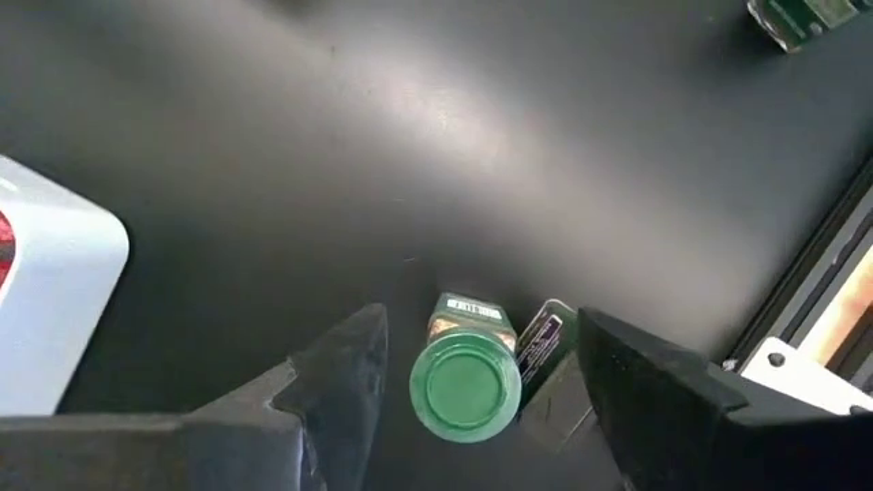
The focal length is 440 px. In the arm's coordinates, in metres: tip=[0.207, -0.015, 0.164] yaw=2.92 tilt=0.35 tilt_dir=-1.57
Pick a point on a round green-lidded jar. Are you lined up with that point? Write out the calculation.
Round green-lidded jar: pixel (465, 385)
Where the gripper would land: (482, 273)
Offset right in the image ≈ -0.006 m
Offset up in the image ≈ -0.035 m
Image right, in the arm's axes = (cos(yaw), sin(yaw)) = (cos(2.92), sin(2.92)) = (-0.976, 0.220)
Image up, in the arm's axes = (-sin(yaw), cos(yaw)) = (-0.220, -0.976)
Move = offset right × image right + offset up × image up = -0.006 × (-0.976, 0.220) + (-0.035) × (-0.220, -0.976) = (0.014, 0.033) m
New position = tip + move = (0.207, -0.015) + (0.014, 0.033) = (0.221, 0.018) m
Distance to move = √(0.014² + 0.033²) = 0.036 m
Lined up (within 0.02 m)? 0.036 ≥ 0.02, so no
